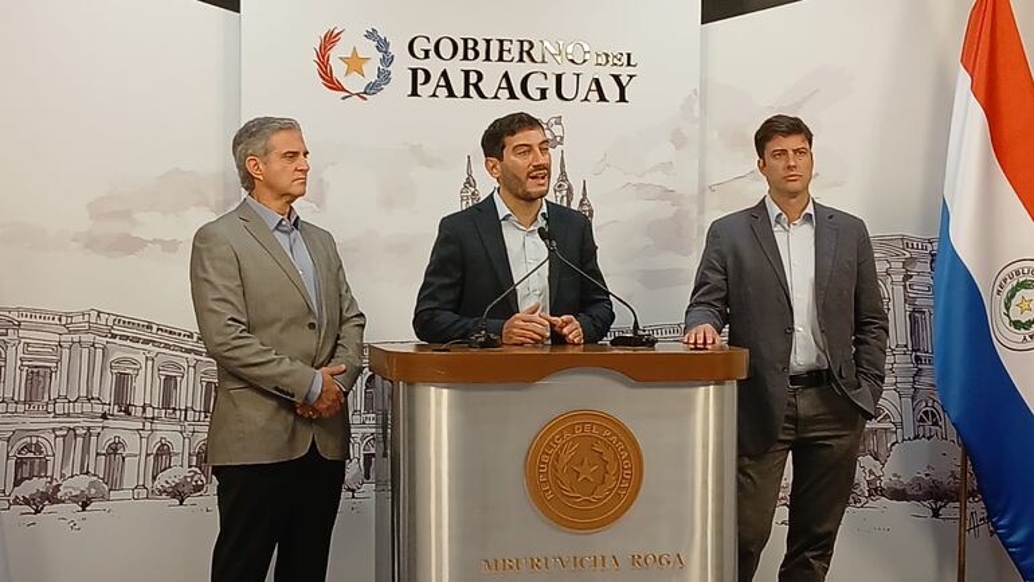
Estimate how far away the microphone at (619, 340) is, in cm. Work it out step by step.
Edges: (545, 227), (636, 347)
Physical span parallel to the image plane ~ 37.1 cm
Apparent span = sqrt((636 - 545)**2 + (347 - 227)**2) = 151 px
Focal length ~ 1100 px
Distance = focal length * physical span / apparent span = 1100 * 37.1 / 151 = 270.3 cm
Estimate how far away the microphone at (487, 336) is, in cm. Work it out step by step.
Edges: (547, 254), (489, 347)
Physical span parallel to the image plane ~ 25.5 cm
Apparent span = sqrt((547 - 489)**2 + (347 - 254)**2) = 110 px
Distance = focal length * physical span / apparent span = 1100 * 25.5 / 110 = 255.0 cm
